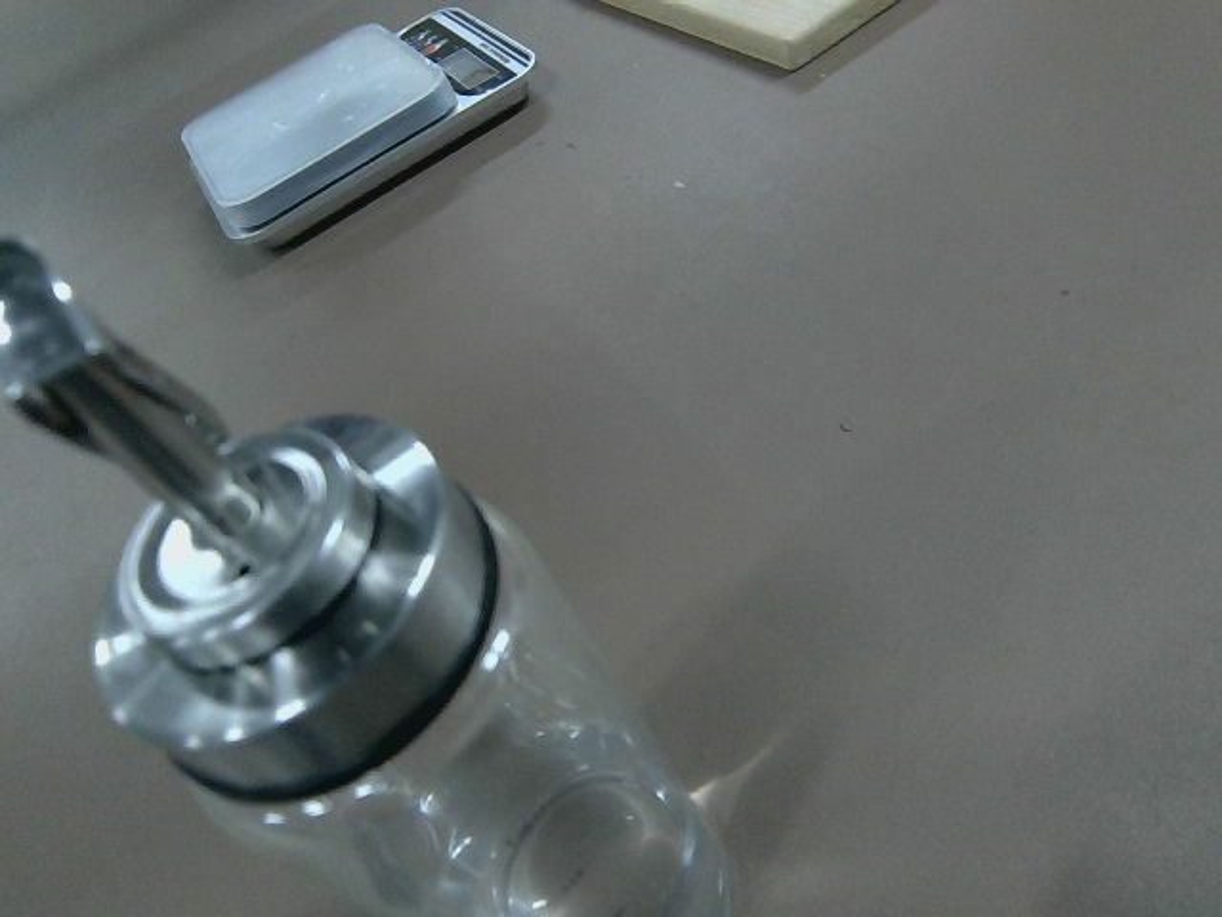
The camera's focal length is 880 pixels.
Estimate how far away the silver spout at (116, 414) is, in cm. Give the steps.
Real span ≈ 1.1 cm
Endpoints: (88, 447), (158, 368)
Span in pixels = √((158 − 88)² + (447 − 368)²) = 106 px
Distance = focal length × real span / span in pixels = 880 × 1.1 / 106 = 9.1 cm
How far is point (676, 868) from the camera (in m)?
0.202
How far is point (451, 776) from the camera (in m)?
0.129
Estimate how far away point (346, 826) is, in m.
0.123
